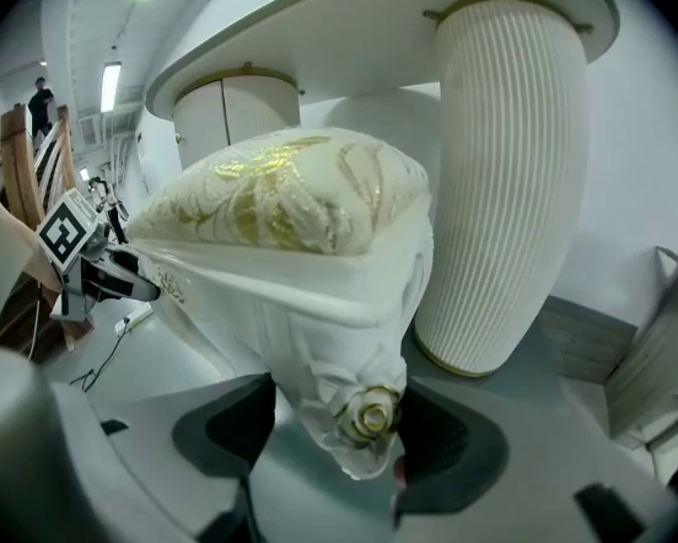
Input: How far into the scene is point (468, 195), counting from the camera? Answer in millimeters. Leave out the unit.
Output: 266
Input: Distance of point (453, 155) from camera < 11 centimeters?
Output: no
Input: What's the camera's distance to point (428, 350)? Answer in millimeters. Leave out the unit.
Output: 429
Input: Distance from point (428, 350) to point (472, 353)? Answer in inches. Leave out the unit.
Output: 4.4
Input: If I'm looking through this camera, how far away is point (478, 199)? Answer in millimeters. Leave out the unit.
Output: 252
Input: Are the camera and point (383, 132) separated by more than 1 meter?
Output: no
